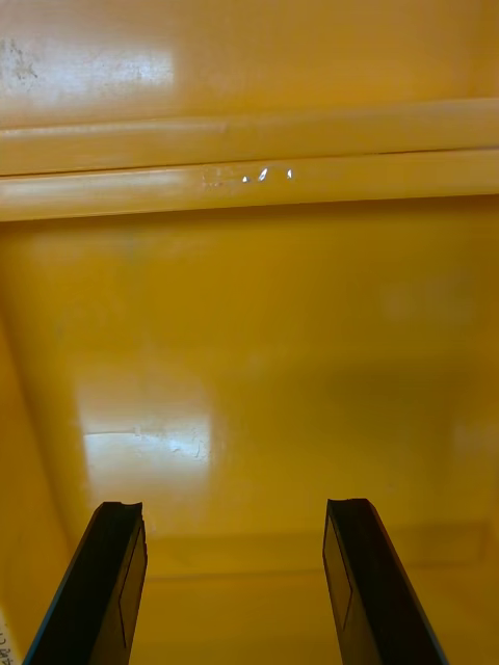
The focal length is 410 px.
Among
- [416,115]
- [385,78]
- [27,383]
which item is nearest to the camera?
[416,115]

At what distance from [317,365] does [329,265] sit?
0.195 ft

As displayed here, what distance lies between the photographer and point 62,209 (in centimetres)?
14.4

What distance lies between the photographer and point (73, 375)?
242 mm

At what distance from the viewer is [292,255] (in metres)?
0.215

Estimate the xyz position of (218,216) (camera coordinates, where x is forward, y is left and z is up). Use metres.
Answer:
(0.208, 0.011, 0.054)

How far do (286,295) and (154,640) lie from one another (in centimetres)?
24.9

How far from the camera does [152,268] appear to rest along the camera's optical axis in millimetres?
218

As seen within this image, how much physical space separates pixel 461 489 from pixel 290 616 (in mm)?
147

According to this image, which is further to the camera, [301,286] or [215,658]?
[215,658]

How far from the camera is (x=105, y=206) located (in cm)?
14.4

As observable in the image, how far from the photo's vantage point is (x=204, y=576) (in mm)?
302

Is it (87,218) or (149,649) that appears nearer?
(87,218)

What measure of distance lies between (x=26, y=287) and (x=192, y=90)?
13.4cm

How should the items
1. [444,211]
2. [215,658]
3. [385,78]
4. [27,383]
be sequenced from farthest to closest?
1. [215,658]
2. [27,383]
3. [444,211]
4. [385,78]

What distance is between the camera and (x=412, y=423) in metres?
0.254

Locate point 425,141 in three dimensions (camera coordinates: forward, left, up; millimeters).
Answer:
(136, -63, 61)

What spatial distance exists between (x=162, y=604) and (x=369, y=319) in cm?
24.9

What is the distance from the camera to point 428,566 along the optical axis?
0.300 metres

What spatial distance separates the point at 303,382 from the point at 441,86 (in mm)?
165

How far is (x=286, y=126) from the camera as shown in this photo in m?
0.135

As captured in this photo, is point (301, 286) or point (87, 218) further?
point (301, 286)

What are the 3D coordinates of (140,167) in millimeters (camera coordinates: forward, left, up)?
(140, 34, 53)
